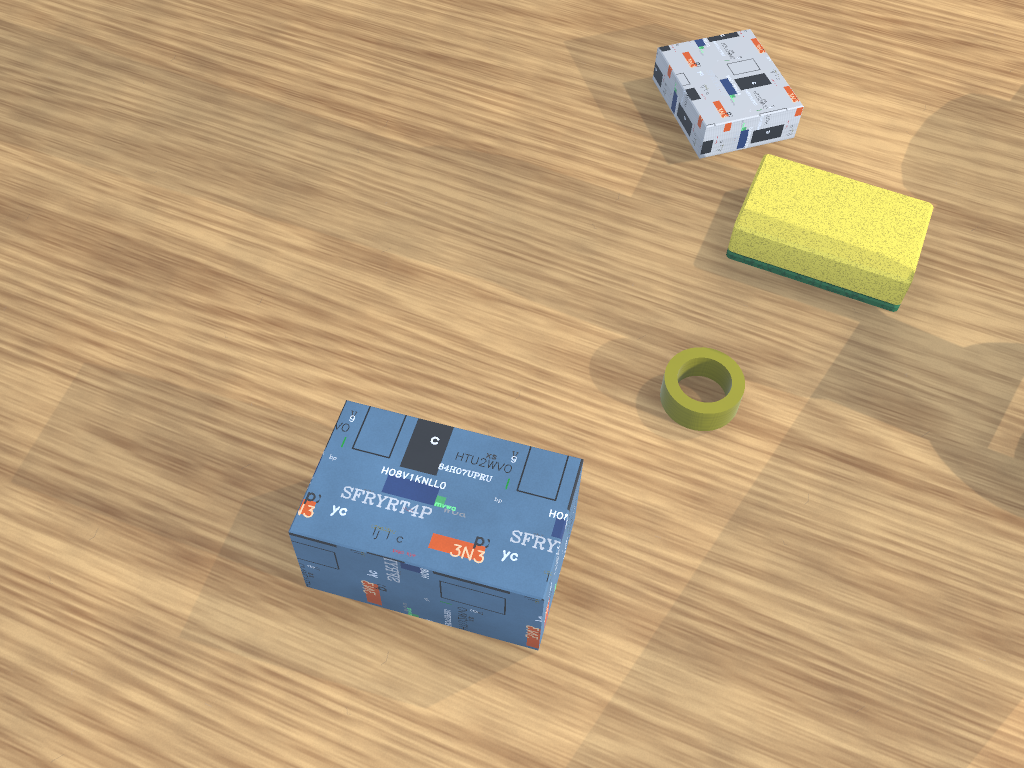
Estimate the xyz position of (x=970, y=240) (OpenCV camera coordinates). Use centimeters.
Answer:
(30.7, -9.6, 72.4)

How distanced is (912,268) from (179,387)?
0.452m

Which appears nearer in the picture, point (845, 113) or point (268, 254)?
point (268, 254)

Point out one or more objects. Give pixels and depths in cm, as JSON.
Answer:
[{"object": "box", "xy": [438, 523], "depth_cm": 52.4}]

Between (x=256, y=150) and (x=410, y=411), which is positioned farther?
(x=256, y=150)

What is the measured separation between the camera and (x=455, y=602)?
0.535 m

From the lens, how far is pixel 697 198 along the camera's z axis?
74.1cm

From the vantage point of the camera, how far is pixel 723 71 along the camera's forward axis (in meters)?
0.770

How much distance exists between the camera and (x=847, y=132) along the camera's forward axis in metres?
0.781

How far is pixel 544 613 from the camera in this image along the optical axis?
0.531m

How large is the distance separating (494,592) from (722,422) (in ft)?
0.634

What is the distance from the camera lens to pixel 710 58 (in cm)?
77.7

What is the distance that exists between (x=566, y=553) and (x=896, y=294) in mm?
271

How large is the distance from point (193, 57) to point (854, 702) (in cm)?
63.7

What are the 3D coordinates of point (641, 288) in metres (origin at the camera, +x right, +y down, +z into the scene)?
(0.083, -0.061, 0.695)

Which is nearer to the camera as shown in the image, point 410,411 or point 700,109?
point 410,411

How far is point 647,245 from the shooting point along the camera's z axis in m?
0.716

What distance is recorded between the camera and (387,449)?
547mm
